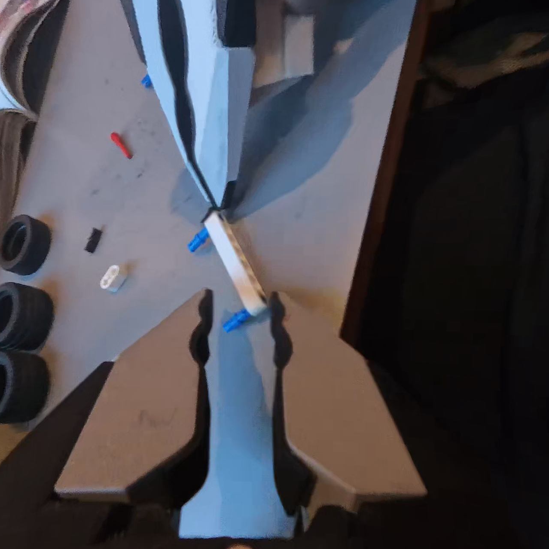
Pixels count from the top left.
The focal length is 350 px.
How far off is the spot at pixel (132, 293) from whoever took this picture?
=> 19.4 cm
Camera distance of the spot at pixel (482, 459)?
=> 19.1 cm
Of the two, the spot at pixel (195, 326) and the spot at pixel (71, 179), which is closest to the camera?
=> the spot at pixel (195, 326)
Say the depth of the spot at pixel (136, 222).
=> 21.1 cm
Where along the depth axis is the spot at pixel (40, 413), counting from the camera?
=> 19.2 cm
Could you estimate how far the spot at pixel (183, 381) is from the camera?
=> 8.3 cm
